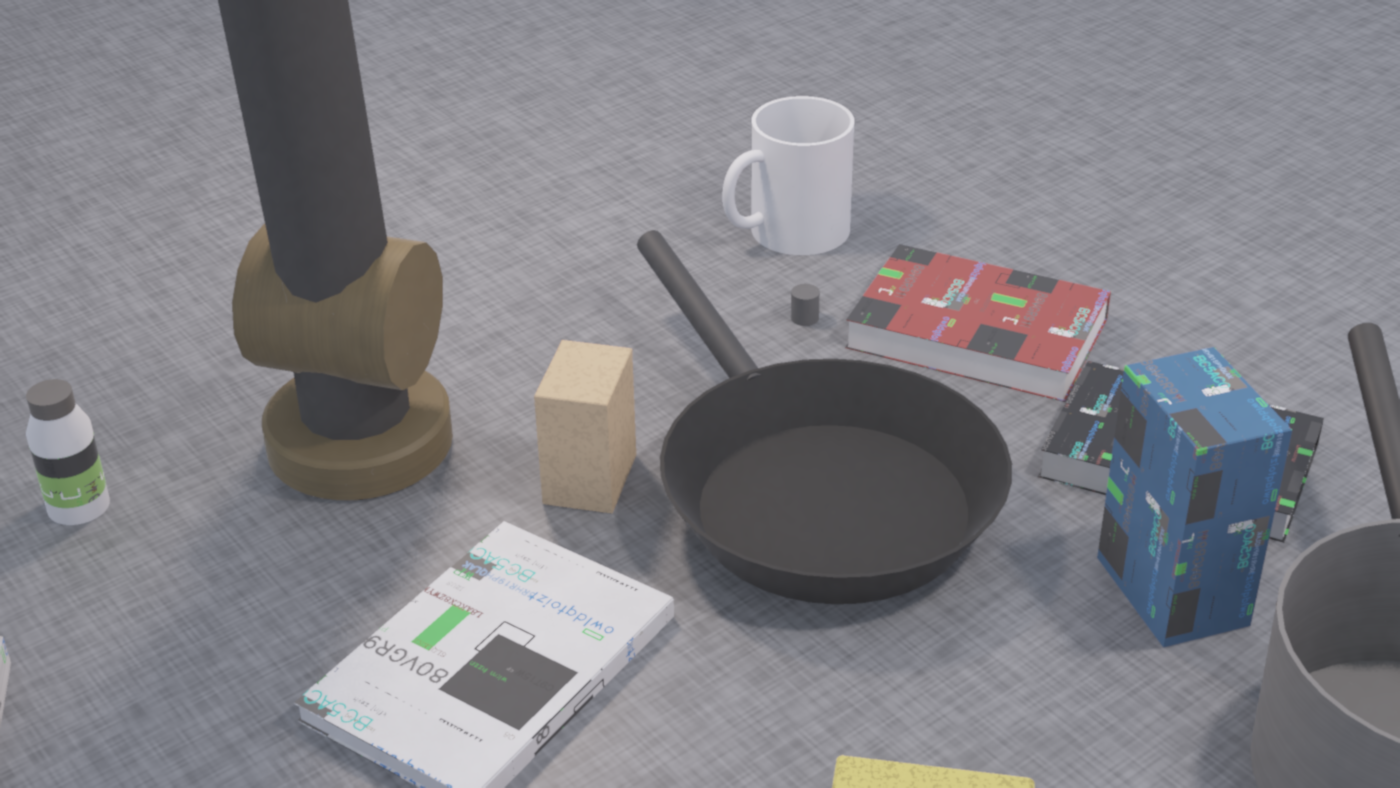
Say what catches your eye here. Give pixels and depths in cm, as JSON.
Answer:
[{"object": "box", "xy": [586, 426], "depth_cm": 130.8}, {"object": "book", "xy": [979, 321], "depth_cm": 148.7}]

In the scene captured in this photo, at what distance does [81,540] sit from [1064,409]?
69.7cm

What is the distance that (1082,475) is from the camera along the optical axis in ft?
4.461

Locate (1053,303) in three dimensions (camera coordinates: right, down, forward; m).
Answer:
(0.274, -0.070, 1.506)

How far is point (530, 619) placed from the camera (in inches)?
48.83

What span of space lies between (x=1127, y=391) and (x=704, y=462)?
0.313 m

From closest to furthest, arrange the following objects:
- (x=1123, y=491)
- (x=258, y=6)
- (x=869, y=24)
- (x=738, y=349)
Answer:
(x=258, y=6)
(x=1123, y=491)
(x=738, y=349)
(x=869, y=24)

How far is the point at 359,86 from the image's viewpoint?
1.228 m

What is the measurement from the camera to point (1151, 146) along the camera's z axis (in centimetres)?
175.8

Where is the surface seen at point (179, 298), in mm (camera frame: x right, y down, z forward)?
(-423, -78, 1576)

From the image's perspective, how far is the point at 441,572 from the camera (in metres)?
1.302

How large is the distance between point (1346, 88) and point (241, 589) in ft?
3.782

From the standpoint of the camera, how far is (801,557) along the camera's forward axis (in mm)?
1304

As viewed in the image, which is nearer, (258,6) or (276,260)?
(258,6)

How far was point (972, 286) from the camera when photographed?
152.6 centimetres

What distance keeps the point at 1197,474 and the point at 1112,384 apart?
0.276 meters

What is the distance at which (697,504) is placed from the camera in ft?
4.414

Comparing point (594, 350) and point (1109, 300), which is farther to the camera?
point (1109, 300)
